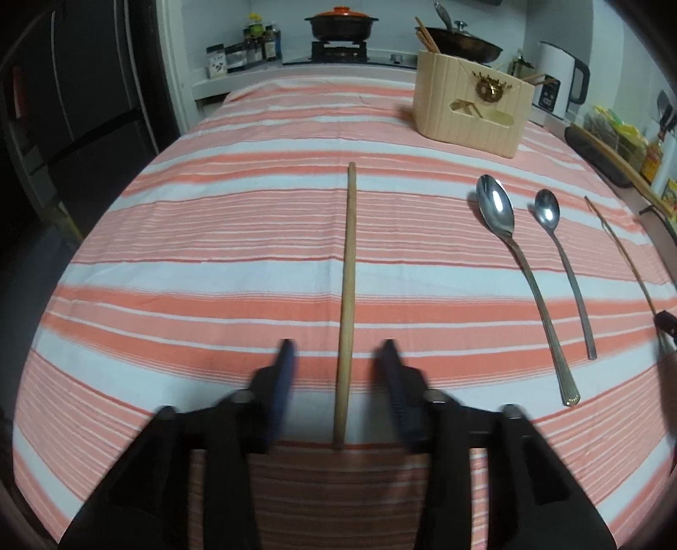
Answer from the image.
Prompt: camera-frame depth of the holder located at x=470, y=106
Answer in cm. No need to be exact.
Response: 25 centimeters

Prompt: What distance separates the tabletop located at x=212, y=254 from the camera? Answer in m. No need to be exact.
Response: 0.17 meters

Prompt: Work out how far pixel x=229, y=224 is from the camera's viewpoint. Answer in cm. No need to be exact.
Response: 19 centimeters

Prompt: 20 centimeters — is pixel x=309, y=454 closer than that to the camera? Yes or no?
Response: yes

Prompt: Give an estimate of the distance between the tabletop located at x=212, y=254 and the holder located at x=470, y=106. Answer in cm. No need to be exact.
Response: 34 centimeters

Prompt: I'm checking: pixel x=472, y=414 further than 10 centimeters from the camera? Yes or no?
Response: no

